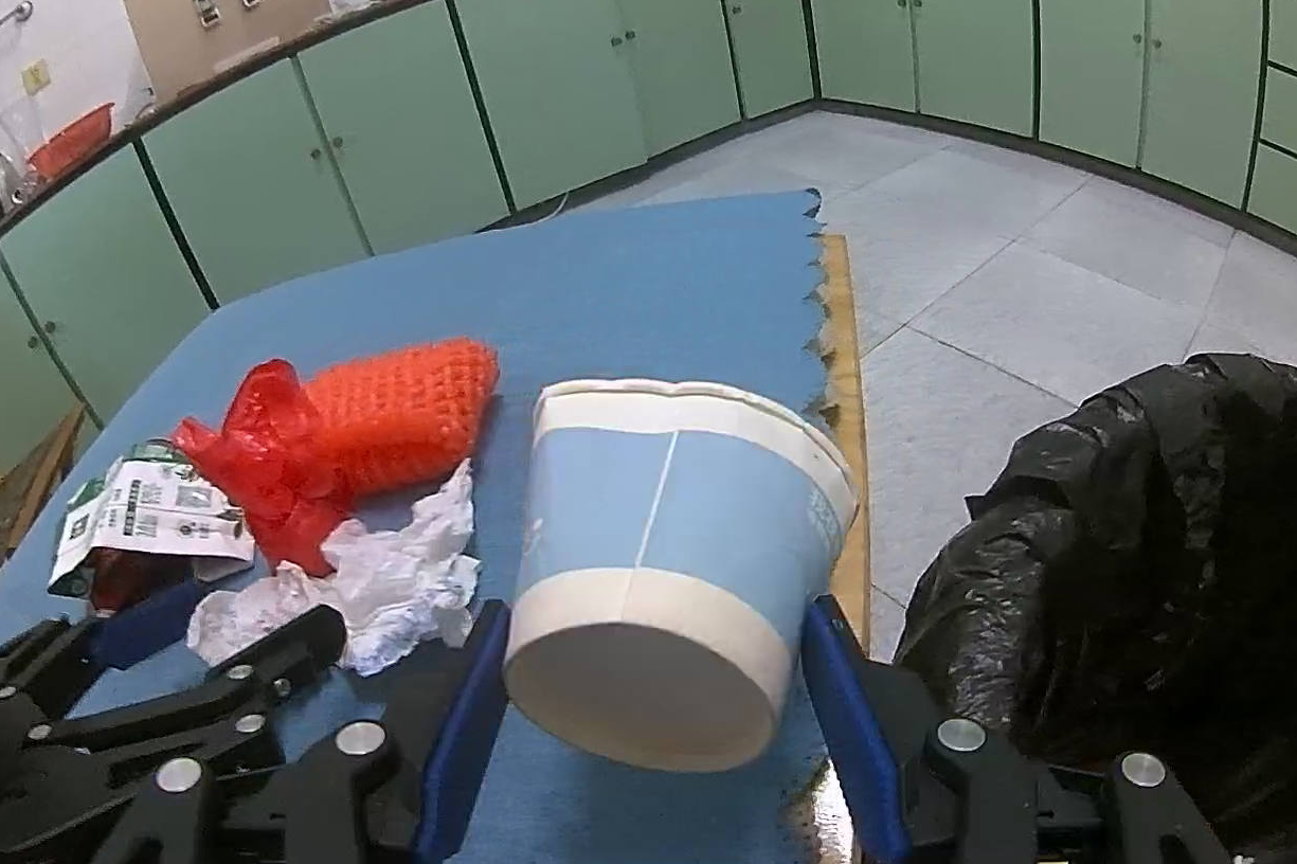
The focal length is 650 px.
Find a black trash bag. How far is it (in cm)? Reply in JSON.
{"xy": [1137, 536], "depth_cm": 17.8}
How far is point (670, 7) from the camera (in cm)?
173.1
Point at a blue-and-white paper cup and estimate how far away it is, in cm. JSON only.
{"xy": [690, 513], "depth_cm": 11.4}
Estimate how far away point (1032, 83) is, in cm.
155.1
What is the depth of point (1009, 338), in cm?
106.0
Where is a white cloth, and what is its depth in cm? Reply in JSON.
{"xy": [402, 589], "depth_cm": 19.7}
